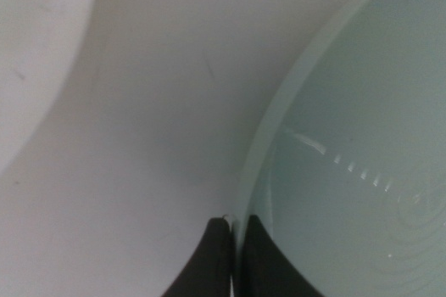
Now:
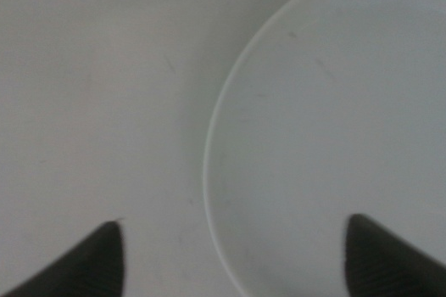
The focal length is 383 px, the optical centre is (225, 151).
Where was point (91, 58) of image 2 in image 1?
[110, 43]
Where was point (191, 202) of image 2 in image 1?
hidden
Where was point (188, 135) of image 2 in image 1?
[226, 160]
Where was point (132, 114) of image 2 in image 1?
[157, 126]
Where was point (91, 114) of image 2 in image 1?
[101, 121]
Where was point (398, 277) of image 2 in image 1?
on the gripper
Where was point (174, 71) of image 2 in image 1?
[221, 75]
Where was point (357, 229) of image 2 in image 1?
on the gripper
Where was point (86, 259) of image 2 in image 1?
on the gripper
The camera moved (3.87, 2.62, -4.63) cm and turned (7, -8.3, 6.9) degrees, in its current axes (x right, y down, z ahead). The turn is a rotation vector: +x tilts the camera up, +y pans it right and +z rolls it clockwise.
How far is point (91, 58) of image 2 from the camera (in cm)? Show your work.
Match in image 1: (110, 43)
Lens distortion: small
Corrected for the turn = (110, 43) rotated by (-7, 8.3, -6.9) degrees = (162, 105)
Shift in x = 162 − 91 = 71 px
Pixels from centre = 162 − 225 = -63 px
Depth = (focal length × move right − pixels from centre × move ahead) / shift = (383 × 3.87 − (-63) × (-4.63)) / 71 = (1482.21 − 291.69) / 71 = 1190.52 / 71 = 16.8 cm
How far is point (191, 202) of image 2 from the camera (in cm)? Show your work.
Match in image 1: hidden, so can't triangulate
Depth by eye ≈ 18.4 cm
